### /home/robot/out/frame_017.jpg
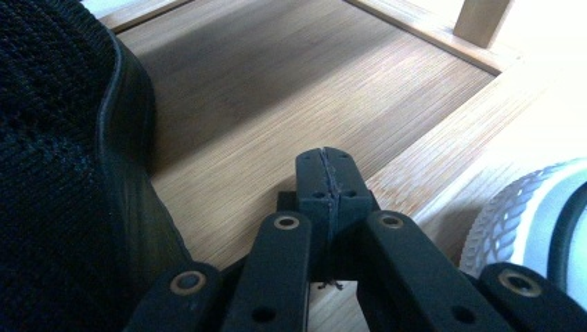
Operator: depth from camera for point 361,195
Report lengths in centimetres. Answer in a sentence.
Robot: Point 361,195 sits about 7.8 centimetres away.
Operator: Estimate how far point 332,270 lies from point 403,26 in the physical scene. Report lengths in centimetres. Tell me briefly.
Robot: About 15.1 centimetres, straight-line.
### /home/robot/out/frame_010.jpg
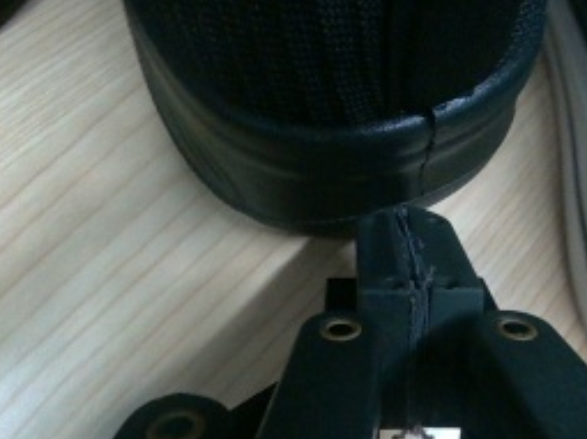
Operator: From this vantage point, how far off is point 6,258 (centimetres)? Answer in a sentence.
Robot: I'd say 12.1 centimetres.
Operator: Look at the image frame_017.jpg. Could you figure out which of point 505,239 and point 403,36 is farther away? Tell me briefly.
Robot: Farther: point 403,36
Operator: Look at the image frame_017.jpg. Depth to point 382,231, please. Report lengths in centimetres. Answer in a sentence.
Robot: That's 6.8 centimetres.
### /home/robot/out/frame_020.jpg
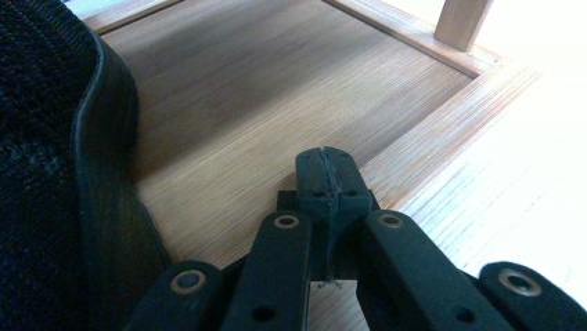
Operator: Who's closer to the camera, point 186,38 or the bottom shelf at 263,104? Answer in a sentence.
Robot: The bottom shelf at 263,104 is in front.
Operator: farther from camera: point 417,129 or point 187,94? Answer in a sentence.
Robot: That's point 187,94.
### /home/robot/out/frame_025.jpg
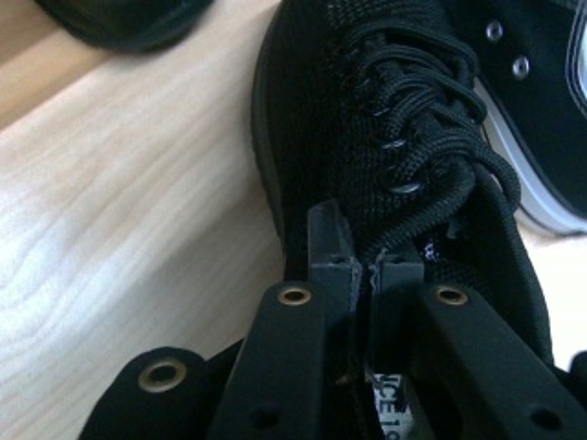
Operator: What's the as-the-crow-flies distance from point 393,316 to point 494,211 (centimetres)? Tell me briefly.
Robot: Best guess: 3.8 centimetres.
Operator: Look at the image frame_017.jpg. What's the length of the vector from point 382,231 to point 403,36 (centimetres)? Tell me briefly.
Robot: 14.1 centimetres
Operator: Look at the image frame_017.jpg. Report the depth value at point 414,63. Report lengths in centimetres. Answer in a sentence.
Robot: I'd say 15.7 centimetres.
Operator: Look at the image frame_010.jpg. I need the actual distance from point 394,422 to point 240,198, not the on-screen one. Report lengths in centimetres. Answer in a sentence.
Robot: It comes to 5.8 centimetres.
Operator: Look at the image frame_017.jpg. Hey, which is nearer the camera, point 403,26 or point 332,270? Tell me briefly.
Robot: point 332,270
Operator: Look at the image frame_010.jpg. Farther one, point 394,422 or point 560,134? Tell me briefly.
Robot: Point 560,134, I'd say.
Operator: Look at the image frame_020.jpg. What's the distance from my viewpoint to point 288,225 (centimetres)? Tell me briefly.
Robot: About 7.3 centimetres from the camera.
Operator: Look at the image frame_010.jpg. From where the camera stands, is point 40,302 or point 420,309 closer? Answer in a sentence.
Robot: Point 420,309 sits closer.
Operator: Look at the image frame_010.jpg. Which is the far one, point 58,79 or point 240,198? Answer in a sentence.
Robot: Point 58,79 is the more distant one.
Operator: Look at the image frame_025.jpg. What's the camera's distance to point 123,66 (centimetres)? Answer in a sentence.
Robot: It's roughly 21.0 centimetres from the lens.
